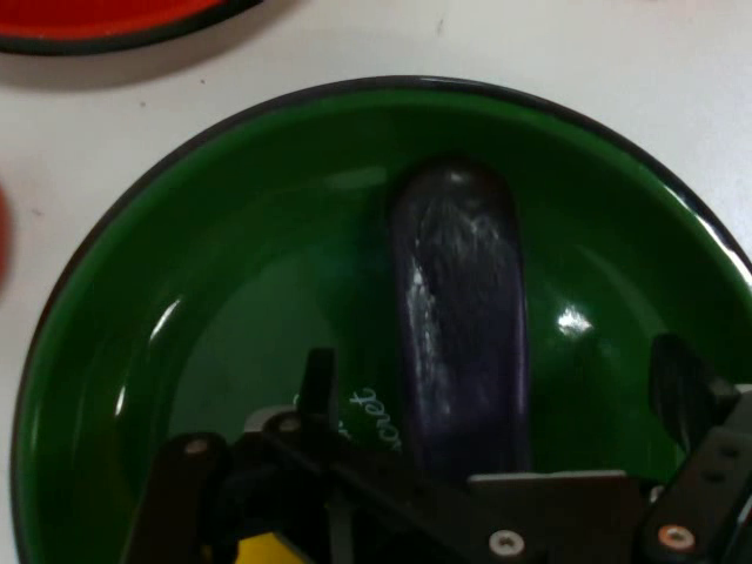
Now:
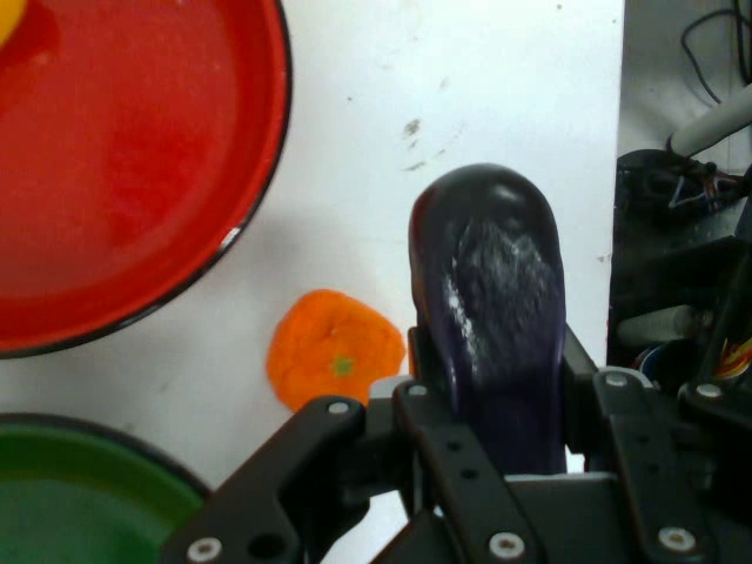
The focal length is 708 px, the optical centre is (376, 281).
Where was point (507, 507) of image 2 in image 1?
on the gripper
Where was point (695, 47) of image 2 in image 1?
out of view
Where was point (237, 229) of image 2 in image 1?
out of view
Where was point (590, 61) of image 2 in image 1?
out of view
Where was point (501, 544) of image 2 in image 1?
on the gripper
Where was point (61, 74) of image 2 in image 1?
out of view
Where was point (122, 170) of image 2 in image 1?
out of view
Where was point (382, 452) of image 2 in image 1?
moved
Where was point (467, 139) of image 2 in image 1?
out of view
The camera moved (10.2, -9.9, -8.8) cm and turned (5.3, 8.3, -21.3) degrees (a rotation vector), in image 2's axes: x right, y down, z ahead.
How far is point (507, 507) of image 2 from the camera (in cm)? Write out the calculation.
Match in image 1: it moves with the camera, so can't triangulate
Estimated depth ≈ 10.2 cm
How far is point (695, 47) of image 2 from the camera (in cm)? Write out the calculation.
Match in image 1: out of view, so can't triangulate
Estimated depth ≈ 107.0 cm
